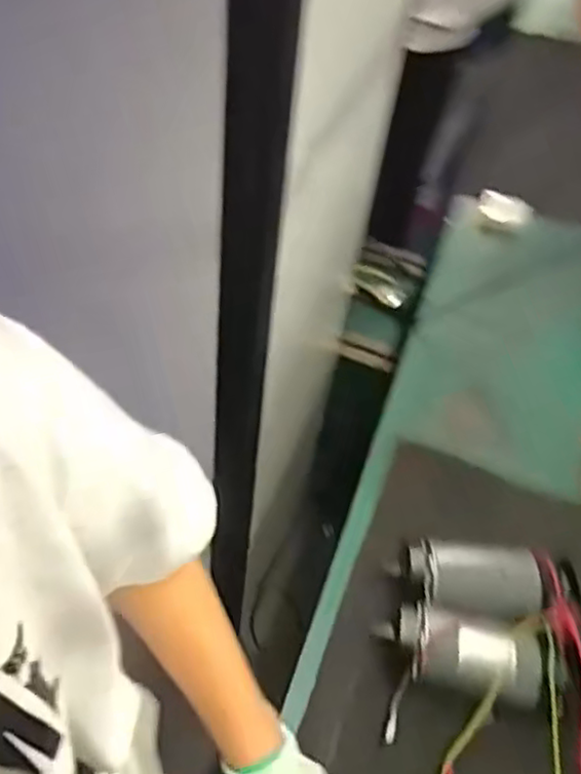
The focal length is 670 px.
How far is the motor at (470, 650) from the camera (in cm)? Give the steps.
Edges: (376, 631), (544, 674)
Real size ≈ 20.2 cm
Apparent size = √((544 - 376)² + (674 - 631)²) = 173 px
Depth = focal length · real size / apparent size = 670 · 20.2 / 173 = 78.2 cm
